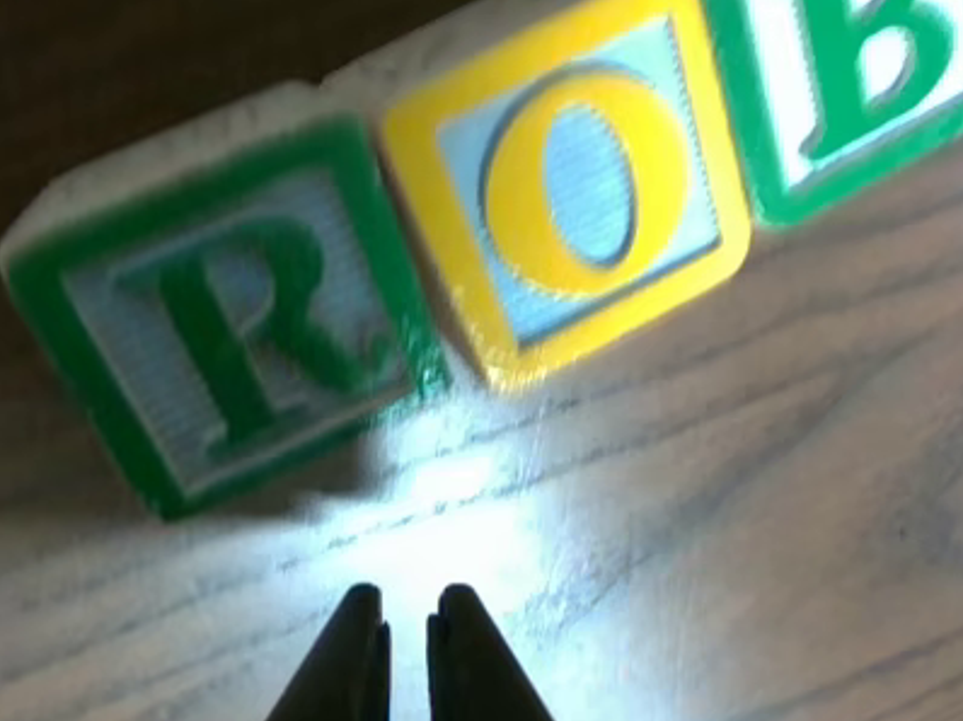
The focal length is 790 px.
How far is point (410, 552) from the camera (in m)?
0.116
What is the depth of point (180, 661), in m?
0.112
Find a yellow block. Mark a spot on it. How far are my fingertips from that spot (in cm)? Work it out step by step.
Where the fingertips would meet: pixel (394, 630), depth: about 9.5 cm
Yellow block: pixel (560, 148), depth: about 6.7 cm
Forward = object depth - fingertip depth = 6.7 - 9.5 = -2.8 cm
Right of the fingertips: about 1.4 cm
Down from the fingertips: about -5.1 cm
Total distance = sqrt(forward^2 + right^2 + down^2) = sqrt((-2.8)^2 + 1.4^2 + (-5.1)^2) = 6.0 cm
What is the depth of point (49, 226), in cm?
6.0
